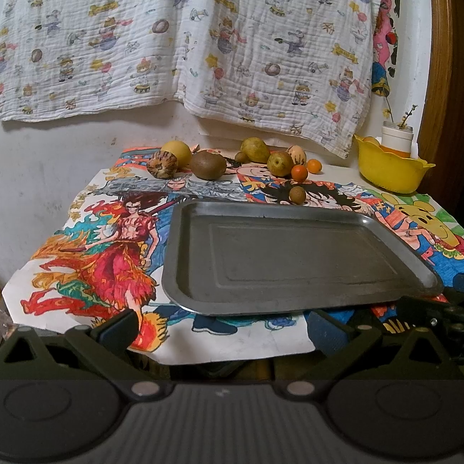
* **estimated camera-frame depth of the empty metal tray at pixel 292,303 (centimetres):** 19.5
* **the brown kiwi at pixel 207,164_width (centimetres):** 6.4
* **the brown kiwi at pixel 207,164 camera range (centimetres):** 43.3
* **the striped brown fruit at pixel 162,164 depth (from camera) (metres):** 0.420
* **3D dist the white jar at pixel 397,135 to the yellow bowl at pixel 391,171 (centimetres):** 8.9
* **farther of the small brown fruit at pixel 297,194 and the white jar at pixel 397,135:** white jar
